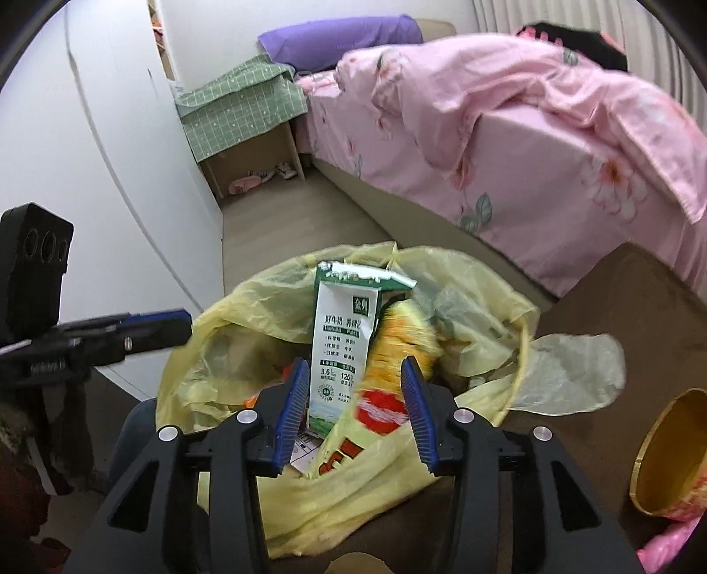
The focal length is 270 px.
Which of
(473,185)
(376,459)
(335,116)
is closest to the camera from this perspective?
(376,459)

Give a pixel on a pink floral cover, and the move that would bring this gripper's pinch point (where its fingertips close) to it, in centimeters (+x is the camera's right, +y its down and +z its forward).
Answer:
(508,132), offset (23.8, -29.2, 18.8)

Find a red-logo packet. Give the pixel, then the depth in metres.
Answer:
[380, 410], 0.149 metres

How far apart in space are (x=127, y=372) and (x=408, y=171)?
2.451 feet

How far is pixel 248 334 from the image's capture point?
0.22 m

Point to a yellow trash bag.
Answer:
[230,318]

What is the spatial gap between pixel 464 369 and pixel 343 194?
1321 millimetres

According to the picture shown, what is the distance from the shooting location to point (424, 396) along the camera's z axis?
0.09 m

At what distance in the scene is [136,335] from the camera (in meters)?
0.11

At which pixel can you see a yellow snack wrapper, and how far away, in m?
[397,336], 0.170 m

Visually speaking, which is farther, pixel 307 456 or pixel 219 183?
pixel 219 183

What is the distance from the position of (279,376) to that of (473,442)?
219mm

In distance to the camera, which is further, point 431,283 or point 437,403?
point 431,283

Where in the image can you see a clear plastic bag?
(569,370)

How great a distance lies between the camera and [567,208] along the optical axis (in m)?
0.28

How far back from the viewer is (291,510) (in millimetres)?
104

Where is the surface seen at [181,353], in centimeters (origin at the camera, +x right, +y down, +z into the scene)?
(-14.1, 4.6, 18.7)

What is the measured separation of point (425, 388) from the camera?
9.4cm

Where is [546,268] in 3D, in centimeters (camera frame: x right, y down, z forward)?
(31.7, -4.8, 37.0)

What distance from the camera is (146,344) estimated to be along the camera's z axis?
11.5cm

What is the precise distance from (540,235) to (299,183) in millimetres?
1498

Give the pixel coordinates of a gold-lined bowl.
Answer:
(671, 450)

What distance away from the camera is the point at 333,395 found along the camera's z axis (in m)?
0.21
